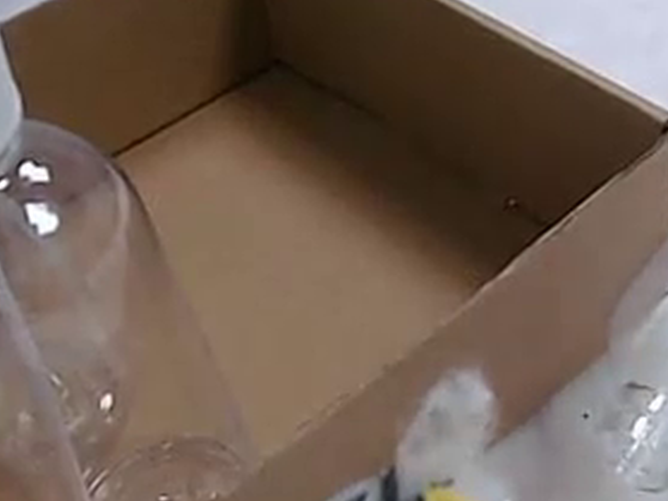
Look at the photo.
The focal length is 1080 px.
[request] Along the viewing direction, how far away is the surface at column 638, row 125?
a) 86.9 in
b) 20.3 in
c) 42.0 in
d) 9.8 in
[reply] d) 9.8 in
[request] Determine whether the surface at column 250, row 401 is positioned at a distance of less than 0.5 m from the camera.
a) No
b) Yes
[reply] b) Yes
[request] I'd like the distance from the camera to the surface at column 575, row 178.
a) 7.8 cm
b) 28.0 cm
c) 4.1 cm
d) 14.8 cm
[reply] b) 28.0 cm
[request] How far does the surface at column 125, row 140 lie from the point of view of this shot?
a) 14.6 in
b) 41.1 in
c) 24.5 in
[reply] a) 14.6 in
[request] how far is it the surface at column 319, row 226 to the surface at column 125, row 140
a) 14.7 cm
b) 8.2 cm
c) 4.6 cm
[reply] b) 8.2 cm
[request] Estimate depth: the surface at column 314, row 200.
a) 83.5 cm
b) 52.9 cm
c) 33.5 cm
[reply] c) 33.5 cm
